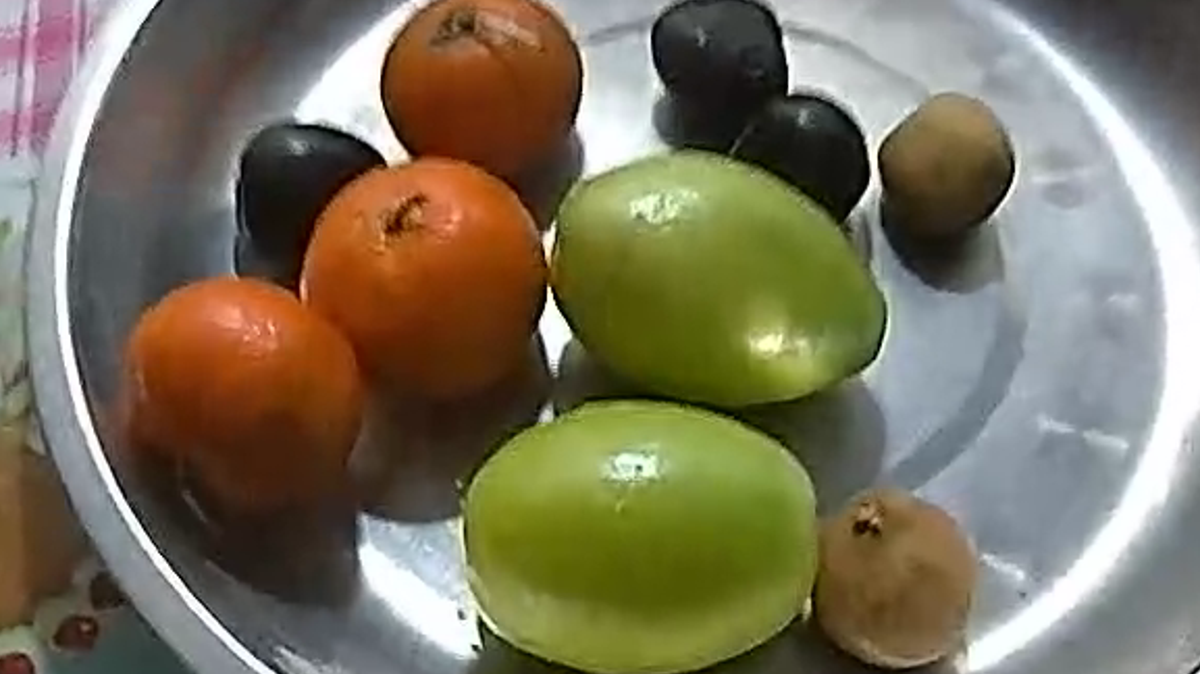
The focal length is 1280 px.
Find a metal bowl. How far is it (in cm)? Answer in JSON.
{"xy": [1146, 381], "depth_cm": 20.3}
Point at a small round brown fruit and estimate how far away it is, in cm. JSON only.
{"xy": [893, 558], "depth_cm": 17.4}
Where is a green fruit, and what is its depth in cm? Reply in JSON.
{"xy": [697, 277], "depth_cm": 18.3}
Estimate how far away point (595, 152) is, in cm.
23.3
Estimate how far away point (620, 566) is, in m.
0.17
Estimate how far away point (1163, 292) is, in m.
0.21
